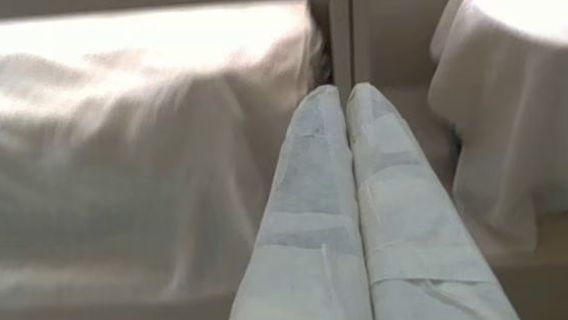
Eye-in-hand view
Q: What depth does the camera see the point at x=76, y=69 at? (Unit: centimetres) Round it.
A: around 82cm
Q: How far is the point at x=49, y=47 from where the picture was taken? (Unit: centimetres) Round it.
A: around 83cm
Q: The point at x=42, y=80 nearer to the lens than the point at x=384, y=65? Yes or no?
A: yes
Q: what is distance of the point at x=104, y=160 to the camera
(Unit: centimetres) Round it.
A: around 79cm
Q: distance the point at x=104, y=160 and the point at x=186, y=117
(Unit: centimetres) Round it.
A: around 12cm
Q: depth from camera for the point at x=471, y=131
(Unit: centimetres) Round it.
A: around 85cm
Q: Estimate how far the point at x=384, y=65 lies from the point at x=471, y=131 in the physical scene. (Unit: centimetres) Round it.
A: around 21cm
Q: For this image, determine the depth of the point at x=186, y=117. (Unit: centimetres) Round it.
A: around 76cm
